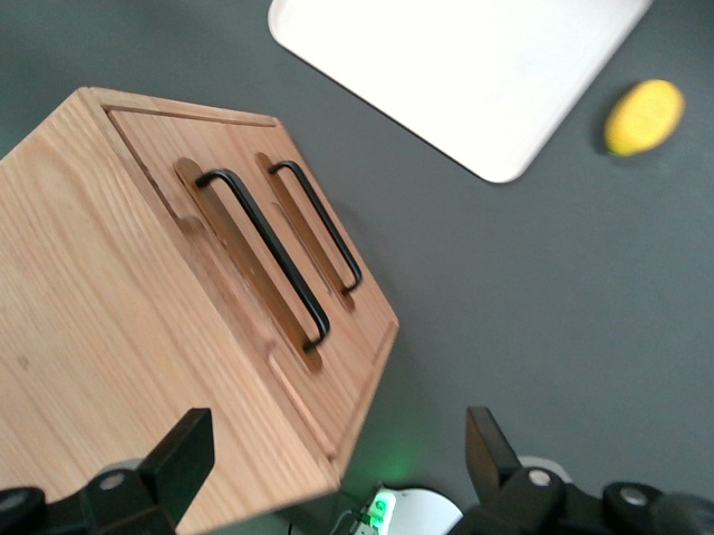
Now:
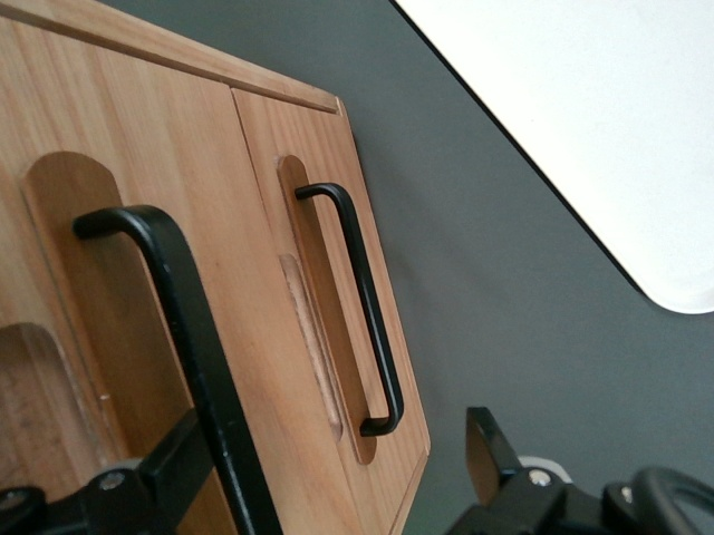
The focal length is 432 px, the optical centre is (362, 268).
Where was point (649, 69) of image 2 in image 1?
[441, 54]
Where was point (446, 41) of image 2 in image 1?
[328, 66]
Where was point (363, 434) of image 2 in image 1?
[344, 294]
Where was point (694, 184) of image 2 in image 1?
[485, 109]
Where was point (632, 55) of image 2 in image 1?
[430, 49]
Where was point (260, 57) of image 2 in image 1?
[217, 104]
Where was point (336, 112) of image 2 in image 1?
[275, 125]
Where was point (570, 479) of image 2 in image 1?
[485, 309]
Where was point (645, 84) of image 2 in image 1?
[442, 62]
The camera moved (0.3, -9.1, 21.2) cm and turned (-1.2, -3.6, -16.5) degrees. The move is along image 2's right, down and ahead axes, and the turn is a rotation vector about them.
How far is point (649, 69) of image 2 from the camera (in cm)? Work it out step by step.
In image 1: (441, 54)
Lens distortion: small
Without the rotation = (441, 54) rotated by (1.2, 3.6, 16.5) degrees = (531, 75)
Parallax in x = 531 - 649 = -118 px
Pixels from centre = 531 - 362 = 169 px
Depth = (focal length · move right - pixels from centre · move ahead) / parallax = (432 · 0.3 - 169 · 21.2) / (-118) = (129.6 - 3582.8) / (-118) = -3453.2 / (-118) = 29.3 cm
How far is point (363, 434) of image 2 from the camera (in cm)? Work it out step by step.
In image 1: (344, 294)
Lens distortion: small
Without the rotation = (344, 294) rotated by (1.2, 3.6, 16.5) degrees = (365, 283)
Parallax in y = 283 - 434 = -151 px
Pixels from centre = 283 - 268 = 15 px
Depth = (focal length · move down - pixels from centre · move ahead) / parallax = (432 · (-9.1) - 15 · 21.2) / (-151) = (-3931.2 - 318) / (-151) = -4249.2 / (-151) = 28.1 cm
